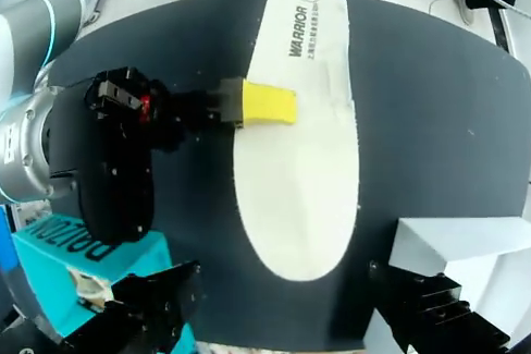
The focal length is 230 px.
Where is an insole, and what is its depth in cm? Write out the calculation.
Position in the image: (300, 126)
Opposite edges: (243, 128), (356, 128)
Size in pixels = 356 − 243 = 113 px
True size ≈ 7.6 cm
Distance from the camera = focal length × true size / size in pixels = 230 × 7.6 / 113 = 15.5 cm
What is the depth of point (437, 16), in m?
0.255
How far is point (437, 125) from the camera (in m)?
0.300
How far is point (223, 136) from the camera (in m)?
0.315
